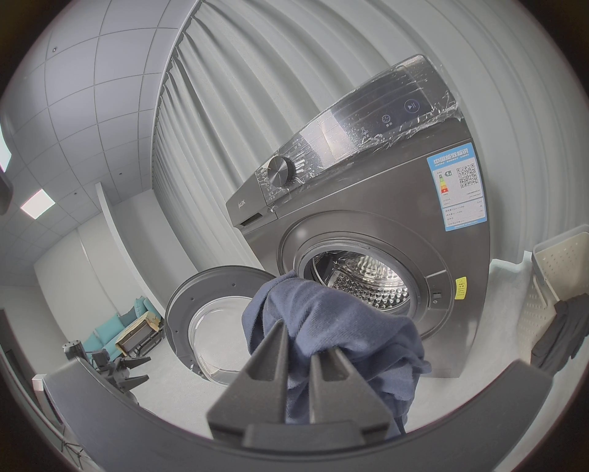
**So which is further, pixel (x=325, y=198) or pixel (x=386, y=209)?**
Pixel (x=325, y=198), by depth.

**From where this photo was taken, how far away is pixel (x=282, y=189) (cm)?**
About 31.4 cm from the camera.

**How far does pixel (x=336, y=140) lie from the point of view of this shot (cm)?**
21.2 cm or so.

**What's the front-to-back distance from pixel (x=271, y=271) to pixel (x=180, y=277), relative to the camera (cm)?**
It's 266.8 cm farther away.

